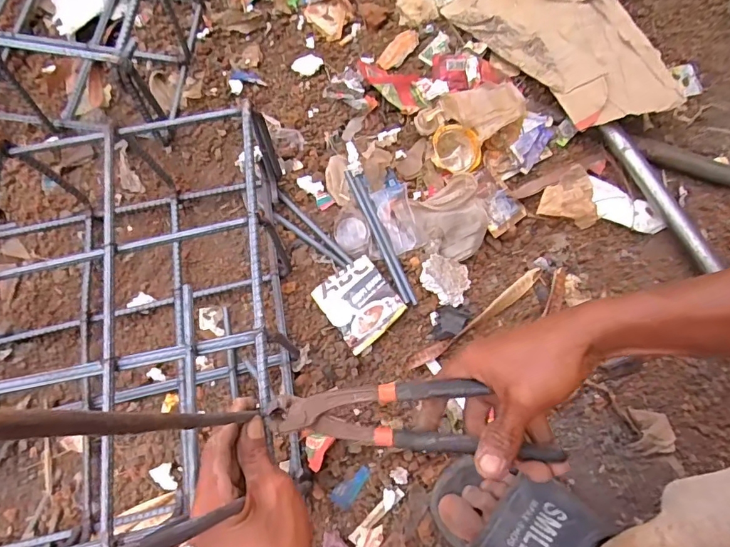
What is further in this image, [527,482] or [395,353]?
[395,353]

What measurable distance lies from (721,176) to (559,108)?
8.55 inches

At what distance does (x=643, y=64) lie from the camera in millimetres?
624

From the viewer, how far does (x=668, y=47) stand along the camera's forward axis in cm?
70.1

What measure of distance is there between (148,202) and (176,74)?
7.59 inches

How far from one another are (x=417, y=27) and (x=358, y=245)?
36.7cm

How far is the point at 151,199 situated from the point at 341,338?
1.054 feet

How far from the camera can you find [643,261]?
1.935ft

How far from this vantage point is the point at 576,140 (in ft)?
2.136

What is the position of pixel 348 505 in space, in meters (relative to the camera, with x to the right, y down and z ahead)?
(-0.018, 0.250, 0.517)

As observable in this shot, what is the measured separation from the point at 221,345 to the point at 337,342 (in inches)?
7.01

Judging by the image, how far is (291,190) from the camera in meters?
0.636

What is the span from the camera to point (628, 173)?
61.3 centimetres

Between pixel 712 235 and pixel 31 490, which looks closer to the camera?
pixel 31 490

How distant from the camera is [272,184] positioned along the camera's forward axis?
24.26 inches

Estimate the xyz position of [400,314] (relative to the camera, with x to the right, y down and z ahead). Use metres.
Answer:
(0.042, 0.048, 0.567)

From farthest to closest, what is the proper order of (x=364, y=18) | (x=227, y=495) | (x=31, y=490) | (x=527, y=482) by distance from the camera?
(x=364, y=18) > (x=31, y=490) > (x=527, y=482) > (x=227, y=495)

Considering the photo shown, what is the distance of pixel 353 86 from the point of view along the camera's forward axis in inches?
26.64

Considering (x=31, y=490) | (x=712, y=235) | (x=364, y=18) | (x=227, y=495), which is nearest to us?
(x=227, y=495)

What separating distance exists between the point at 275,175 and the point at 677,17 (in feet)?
2.125

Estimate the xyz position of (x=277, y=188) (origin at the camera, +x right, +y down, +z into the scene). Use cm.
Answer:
(-11.4, -11.0, 62.2)

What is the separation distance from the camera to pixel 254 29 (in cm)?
71.8

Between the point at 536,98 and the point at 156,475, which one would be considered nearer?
the point at 156,475
